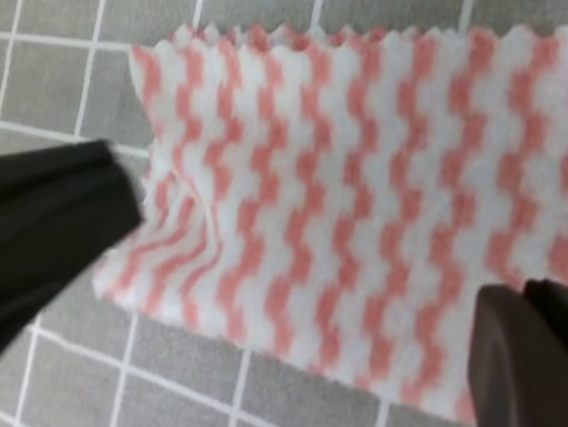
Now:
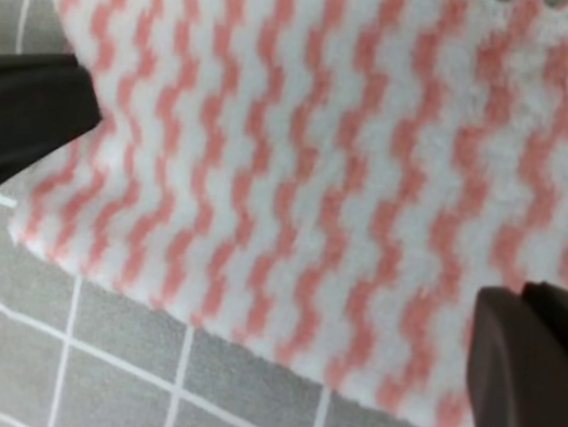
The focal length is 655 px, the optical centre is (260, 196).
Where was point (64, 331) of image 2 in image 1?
[121, 359]
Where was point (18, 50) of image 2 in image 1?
[85, 98]
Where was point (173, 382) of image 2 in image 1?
[230, 403]
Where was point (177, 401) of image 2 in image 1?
[235, 423]
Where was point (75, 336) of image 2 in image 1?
[132, 364]
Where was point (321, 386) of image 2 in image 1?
[378, 400]
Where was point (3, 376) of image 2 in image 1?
[59, 407]
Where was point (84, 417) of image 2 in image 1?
out of view
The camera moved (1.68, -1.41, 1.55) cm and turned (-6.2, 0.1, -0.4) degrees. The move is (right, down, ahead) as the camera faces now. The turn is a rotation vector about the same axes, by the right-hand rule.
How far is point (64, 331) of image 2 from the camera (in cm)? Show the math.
Match in image 1: (121, 359)
Lens distortion: small
Without the rotation = (121, 359) rotated by (6.2, -0.1, 0.4) degrees = (122, 285)
Shift in x = 122 - 64 = 58 px
Pixels from centre = 122 - 260 = -138 px
Depth = (focal length * move right - pixels from centre * move ahead) / shift = (655 * 1.68 - (-138) * 1.55) / 58 = (1100.4 - (-213.9)) / 58 = 1314.3 / 58 = 22.7 cm
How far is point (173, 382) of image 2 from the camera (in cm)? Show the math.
Match in image 1: (230, 403)
Lens distortion: small
Without the rotation = (230, 403) rotated by (6.2, -0.1, 0.4) degrees = (229, 327)
Shift in x = 229 - 173 = 56 px
Pixels from centre = 229 - 260 = -31 px
Depth = (focal length * move right - pixels from centre * move ahead) / shift = (655 * 1.68 - (-31) * 1.55) / 56 = (1100.4 - (-48.05)) / 56 = 1148.45 / 56 = 20.5 cm
